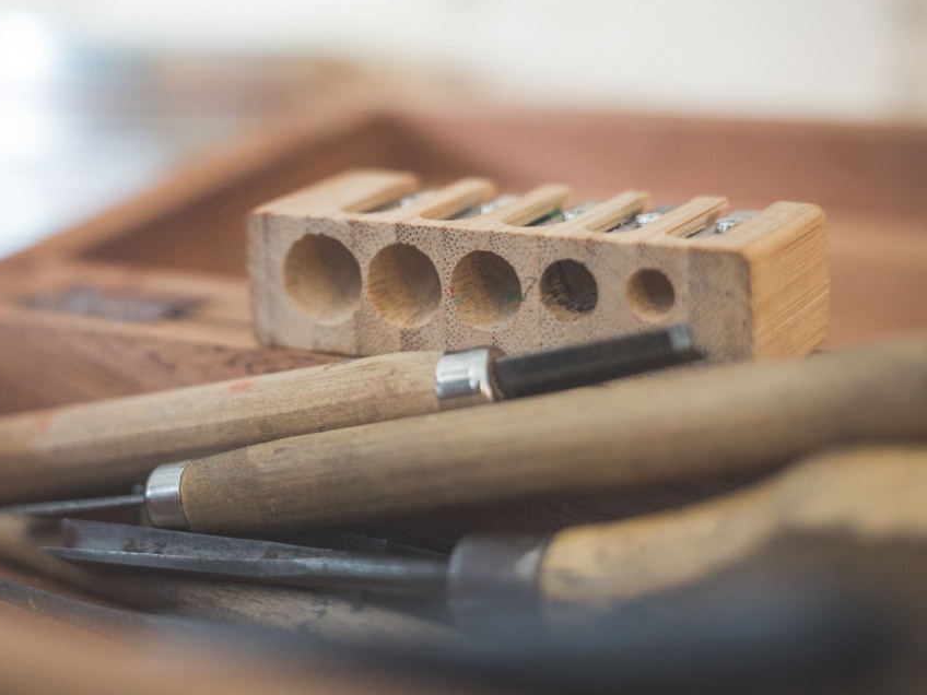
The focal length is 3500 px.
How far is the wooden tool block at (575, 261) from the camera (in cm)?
53.5
